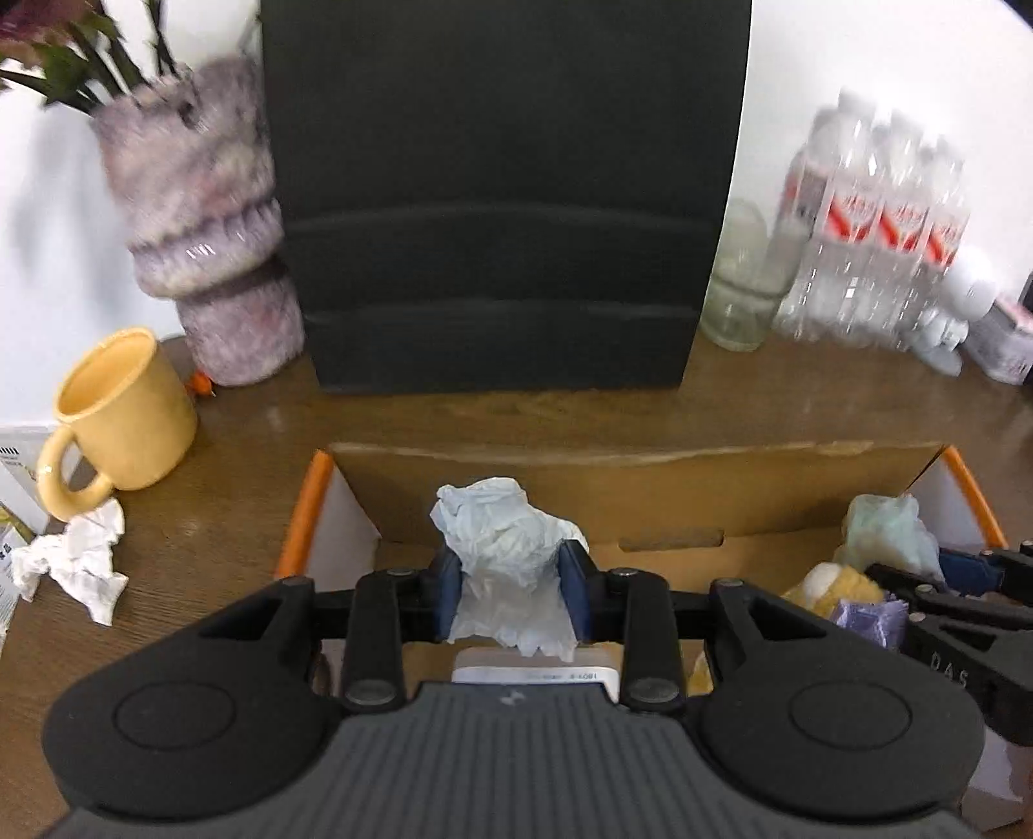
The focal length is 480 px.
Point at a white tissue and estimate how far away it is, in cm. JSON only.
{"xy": [503, 543], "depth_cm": 14.3}
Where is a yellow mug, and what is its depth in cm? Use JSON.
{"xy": [123, 406], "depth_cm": 22.7}
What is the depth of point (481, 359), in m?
0.31
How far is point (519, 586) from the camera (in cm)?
14.0
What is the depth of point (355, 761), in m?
0.04
